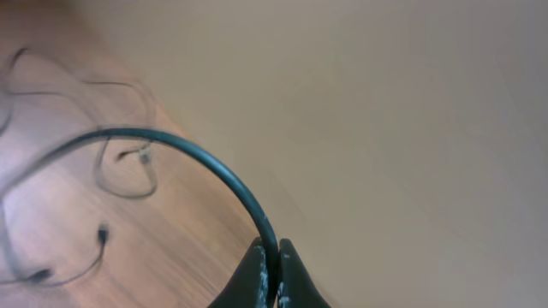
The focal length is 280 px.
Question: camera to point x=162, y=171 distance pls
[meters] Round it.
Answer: Around 0.59 m.

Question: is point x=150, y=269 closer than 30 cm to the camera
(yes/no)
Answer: No

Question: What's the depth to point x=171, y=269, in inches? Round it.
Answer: 20 in or so.

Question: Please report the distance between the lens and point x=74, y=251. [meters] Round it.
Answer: It's about 0.42 m away.

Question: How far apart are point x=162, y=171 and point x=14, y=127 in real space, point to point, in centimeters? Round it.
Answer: Around 25 cm.

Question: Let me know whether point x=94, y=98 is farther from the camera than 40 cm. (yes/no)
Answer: Yes

